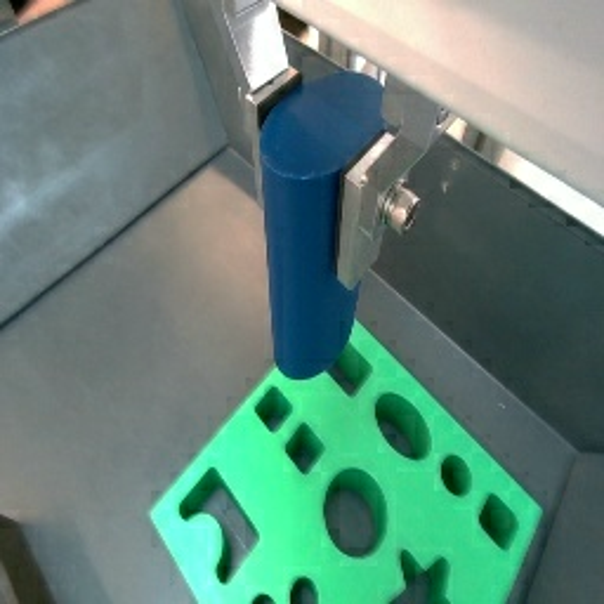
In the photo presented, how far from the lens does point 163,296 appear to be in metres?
0.46

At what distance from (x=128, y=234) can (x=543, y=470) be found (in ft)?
1.76

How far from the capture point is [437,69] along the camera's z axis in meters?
0.07

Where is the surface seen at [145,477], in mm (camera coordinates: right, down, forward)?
(-149, 131, 362)

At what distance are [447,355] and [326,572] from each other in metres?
0.24

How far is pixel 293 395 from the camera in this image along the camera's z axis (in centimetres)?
34.9

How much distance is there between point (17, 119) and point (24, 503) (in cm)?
30.2

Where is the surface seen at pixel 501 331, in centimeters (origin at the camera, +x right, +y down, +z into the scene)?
(22.2, 2.4, 39.3)

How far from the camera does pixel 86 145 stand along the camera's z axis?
17.62 inches

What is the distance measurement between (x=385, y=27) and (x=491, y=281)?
360 mm

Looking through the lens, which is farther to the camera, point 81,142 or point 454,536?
point 81,142

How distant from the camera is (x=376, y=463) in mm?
323

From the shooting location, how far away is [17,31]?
381 mm

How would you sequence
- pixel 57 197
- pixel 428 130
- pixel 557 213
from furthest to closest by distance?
pixel 57 197 → pixel 557 213 → pixel 428 130

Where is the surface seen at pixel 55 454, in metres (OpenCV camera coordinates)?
(-0.243, 0.116, 0.370)

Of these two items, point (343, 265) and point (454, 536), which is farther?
point (454, 536)

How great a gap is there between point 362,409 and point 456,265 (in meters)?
0.17

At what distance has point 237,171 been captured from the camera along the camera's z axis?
559 millimetres

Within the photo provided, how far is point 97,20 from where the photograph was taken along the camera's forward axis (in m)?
0.42

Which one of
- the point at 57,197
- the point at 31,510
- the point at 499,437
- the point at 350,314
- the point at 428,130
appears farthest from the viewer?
the point at 57,197

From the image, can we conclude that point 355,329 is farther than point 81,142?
No

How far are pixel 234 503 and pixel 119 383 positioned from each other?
0.18 metres

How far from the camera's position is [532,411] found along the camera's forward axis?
0.40 meters
